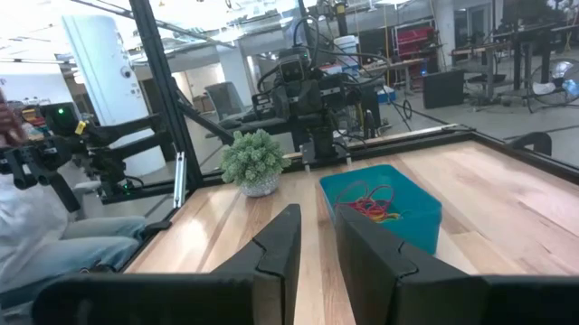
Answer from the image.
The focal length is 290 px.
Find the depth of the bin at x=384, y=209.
The camera is 478 mm from the bin at x=384, y=209.
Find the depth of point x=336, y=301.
The camera is 329 mm from point x=336, y=301.
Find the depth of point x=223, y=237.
The camera is 516 mm from point x=223, y=237.
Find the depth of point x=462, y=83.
The camera is 4171 mm from point x=462, y=83.
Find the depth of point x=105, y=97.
The camera is 3313 mm from point x=105, y=97.
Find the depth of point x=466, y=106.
The camera is 4217 mm from point x=466, y=106.
